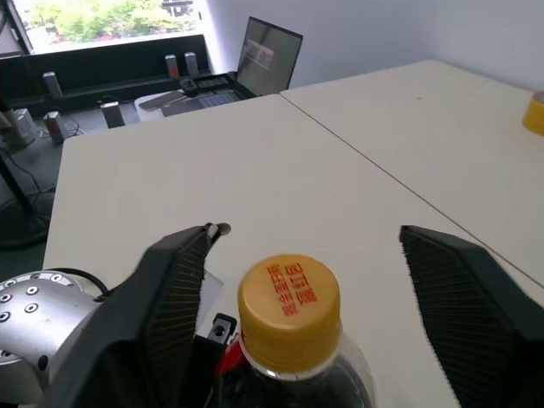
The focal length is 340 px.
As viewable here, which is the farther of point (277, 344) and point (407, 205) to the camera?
point (407, 205)

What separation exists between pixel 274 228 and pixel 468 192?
0.762 feet

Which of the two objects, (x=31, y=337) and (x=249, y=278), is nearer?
(x=249, y=278)

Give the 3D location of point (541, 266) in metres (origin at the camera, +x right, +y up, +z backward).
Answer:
(0.241, -0.056, -0.304)

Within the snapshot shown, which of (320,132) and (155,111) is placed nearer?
(320,132)

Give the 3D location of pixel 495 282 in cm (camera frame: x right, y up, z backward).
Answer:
(4.5, -1.6, -6.8)

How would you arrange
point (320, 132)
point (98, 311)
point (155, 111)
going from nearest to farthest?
point (98, 311) < point (320, 132) < point (155, 111)

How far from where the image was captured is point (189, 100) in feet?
3.297

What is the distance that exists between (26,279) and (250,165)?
0.303 meters

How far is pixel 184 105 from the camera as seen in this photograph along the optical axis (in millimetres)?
981

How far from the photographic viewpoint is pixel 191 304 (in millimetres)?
82

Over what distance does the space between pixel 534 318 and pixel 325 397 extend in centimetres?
6.0

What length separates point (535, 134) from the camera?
0.503 m

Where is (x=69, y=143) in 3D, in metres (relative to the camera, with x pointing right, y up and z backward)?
(-0.330, 0.099, -0.551)

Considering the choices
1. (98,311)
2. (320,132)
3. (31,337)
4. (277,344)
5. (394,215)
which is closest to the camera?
(98,311)

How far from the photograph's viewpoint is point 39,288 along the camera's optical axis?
19.3cm

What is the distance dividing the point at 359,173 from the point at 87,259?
328 mm

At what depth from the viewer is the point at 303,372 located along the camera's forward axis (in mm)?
91

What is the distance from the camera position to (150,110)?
0.975 m

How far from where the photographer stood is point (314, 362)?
9.1 centimetres

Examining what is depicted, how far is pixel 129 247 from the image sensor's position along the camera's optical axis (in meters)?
0.348

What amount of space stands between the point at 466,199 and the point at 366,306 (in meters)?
0.199

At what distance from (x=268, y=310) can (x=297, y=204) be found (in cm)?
30.8
